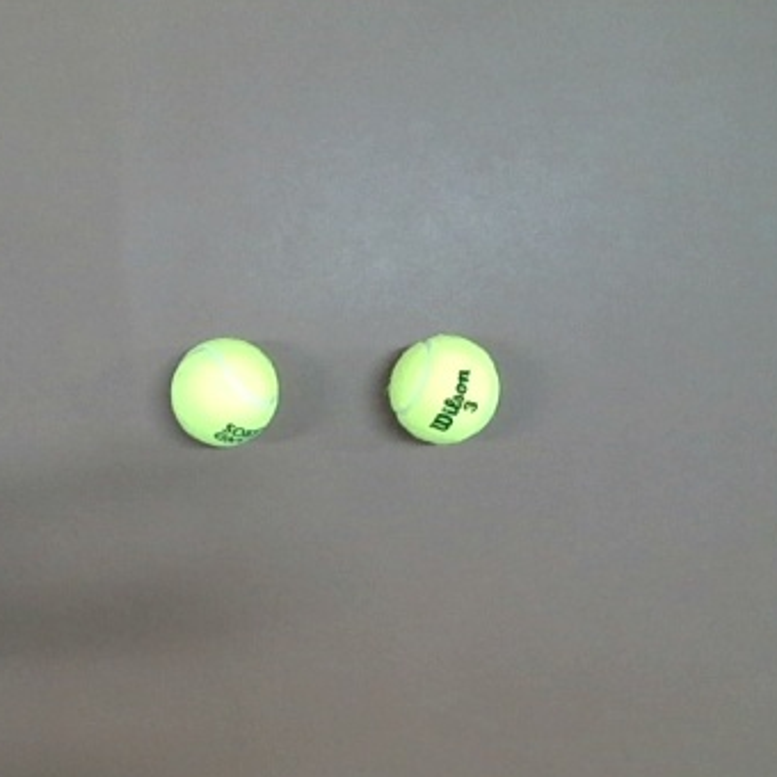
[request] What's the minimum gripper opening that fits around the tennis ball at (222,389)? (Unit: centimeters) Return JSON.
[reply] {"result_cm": 6.5}
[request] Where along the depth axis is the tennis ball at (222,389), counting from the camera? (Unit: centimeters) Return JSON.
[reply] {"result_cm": 53.2}
